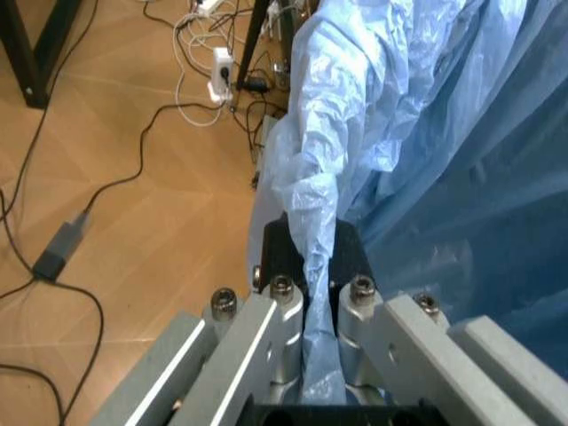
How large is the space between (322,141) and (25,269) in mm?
1009

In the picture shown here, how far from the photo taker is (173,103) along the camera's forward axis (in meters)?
1.202

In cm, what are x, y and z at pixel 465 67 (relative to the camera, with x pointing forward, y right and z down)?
(14.9, 9.5, -5.7)

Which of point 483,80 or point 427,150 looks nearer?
point 483,80

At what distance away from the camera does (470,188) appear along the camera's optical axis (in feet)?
0.597

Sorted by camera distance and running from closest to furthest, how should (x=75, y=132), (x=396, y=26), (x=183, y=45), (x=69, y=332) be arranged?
(x=396, y=26) → (x=69, y=332) → (x=75, y=132) → (x=183, y=45)

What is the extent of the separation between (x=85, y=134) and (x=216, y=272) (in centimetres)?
61.3

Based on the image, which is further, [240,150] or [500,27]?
[240,150]

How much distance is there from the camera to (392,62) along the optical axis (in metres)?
0.128

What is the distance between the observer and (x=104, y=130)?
105.0cm

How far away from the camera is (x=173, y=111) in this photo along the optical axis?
1186 millimetres

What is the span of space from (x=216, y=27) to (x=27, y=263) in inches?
46.13

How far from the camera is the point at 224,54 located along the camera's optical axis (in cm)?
117.2

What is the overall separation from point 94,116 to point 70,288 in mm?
516

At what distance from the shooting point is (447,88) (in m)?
0.156

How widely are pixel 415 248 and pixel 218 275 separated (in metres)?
0.808

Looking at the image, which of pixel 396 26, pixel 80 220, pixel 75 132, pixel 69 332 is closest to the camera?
pixel 396 26

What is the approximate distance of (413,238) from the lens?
201 mm

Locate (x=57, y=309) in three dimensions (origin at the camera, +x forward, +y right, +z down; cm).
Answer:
(76.9, -61.4, 19.4)

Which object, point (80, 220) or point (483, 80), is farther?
point (80, 220)

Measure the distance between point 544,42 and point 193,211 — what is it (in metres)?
0.979

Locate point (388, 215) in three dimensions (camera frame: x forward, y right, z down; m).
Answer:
(0.191, 0.070, 0.001)

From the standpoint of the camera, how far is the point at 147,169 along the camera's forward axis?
3.388 feet
